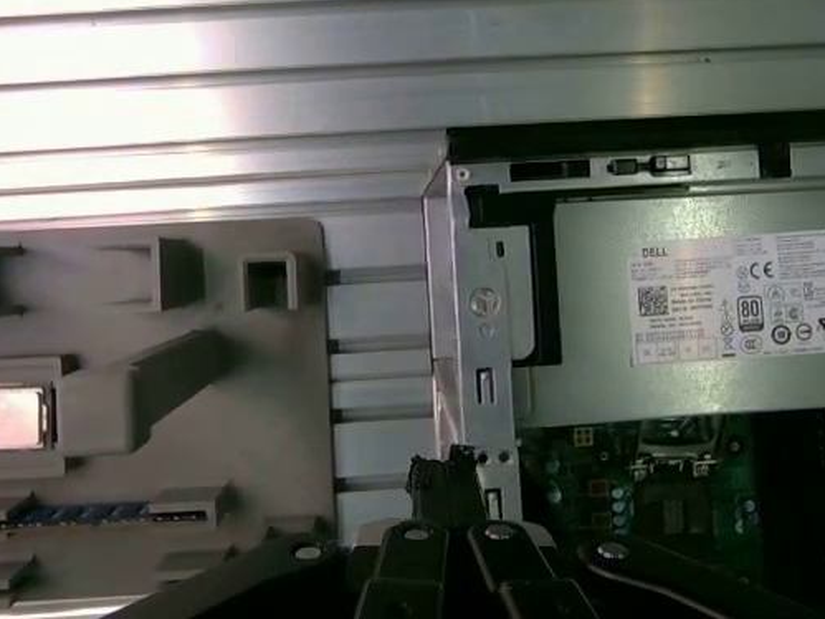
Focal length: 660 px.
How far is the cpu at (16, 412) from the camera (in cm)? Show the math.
Physical span: about 3.4 cm
Opposite edges: (16, 386), (16, 449)
Apparent span = 449 - 386 = 63 px
Distance from the camera = focal length * physical span / apparent span = 660 * 3.4 / 63 = 35.6 cm
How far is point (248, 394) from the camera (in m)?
0.372
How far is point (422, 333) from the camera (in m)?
0.381
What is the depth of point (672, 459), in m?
0.361
